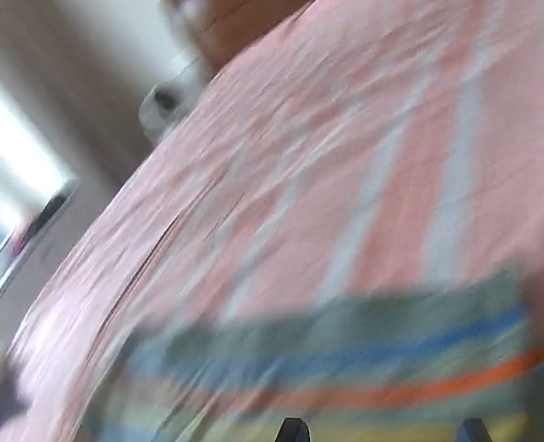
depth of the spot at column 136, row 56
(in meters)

2.19

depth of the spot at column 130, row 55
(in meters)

2.20

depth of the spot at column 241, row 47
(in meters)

1.71

